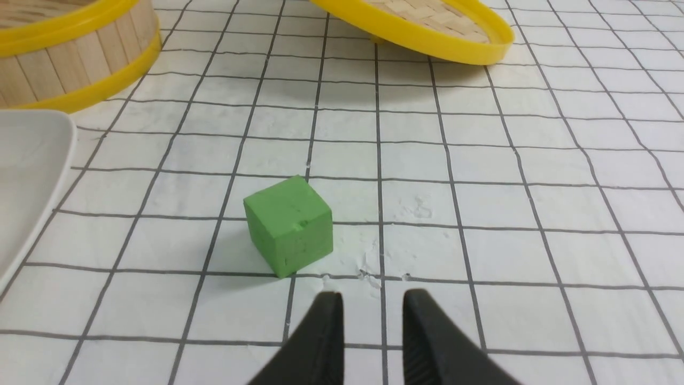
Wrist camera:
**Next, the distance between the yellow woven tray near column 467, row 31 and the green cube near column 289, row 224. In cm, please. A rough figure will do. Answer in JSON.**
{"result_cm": 30}

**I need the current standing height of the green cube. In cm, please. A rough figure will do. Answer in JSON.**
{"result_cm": 4}

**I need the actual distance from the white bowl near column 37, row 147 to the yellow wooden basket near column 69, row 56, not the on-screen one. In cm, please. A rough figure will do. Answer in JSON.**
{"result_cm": 7}

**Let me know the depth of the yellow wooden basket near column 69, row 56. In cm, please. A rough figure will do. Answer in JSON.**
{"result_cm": 35}

